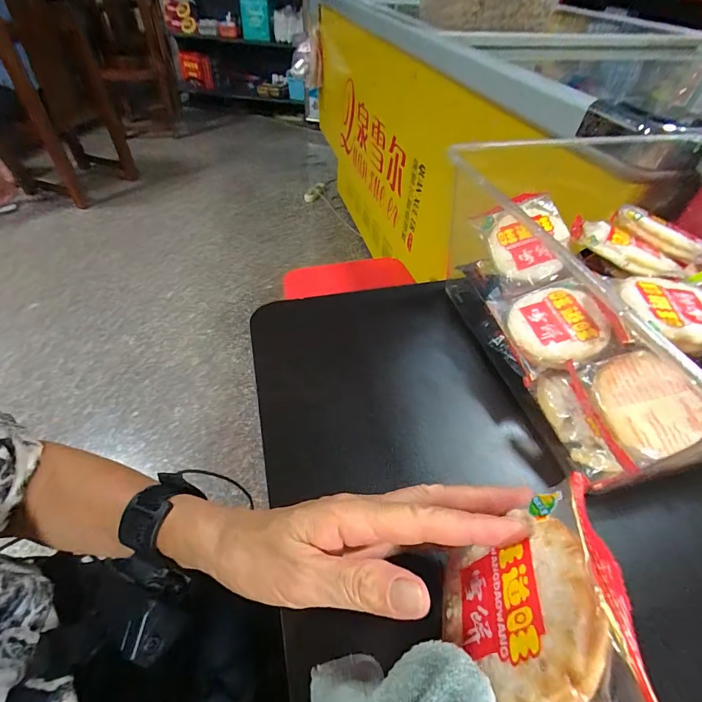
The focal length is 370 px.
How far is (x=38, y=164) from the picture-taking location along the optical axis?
1620 mm

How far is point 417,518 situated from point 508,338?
0.202 m

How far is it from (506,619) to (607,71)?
252.8 cm

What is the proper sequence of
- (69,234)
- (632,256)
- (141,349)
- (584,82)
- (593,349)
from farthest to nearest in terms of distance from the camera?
(584,82)
(69,234)
(141,349)
(632,256)
(593,349)

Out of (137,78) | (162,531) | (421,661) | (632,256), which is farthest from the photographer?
(137,78)

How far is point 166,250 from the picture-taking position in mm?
1732

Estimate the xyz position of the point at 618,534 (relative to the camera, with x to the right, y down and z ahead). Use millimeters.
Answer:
(191, 131, 265)

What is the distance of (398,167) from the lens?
1.134 meters

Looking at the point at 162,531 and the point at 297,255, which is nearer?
the point at 162,531

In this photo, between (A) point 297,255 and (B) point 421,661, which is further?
(A) point 297,255

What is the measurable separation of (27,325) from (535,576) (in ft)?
5.578

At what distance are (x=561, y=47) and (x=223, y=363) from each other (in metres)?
1.314

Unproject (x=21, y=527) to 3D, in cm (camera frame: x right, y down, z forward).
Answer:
(-25.3, 13.5, 28.5)

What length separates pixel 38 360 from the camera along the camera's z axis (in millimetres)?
1224

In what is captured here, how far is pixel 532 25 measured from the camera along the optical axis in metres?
0.981

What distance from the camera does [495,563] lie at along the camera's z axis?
0.588 feet

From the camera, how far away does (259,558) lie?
7.39 inches

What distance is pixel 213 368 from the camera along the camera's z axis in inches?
50.44

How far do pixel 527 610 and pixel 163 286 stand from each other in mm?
1659

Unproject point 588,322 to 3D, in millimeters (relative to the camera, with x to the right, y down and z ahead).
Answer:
(200, -24, 313)

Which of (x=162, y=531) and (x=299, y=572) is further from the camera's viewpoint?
(x=162, y=531)

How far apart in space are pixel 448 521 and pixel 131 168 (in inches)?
96.28

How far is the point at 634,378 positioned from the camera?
0.900 ft
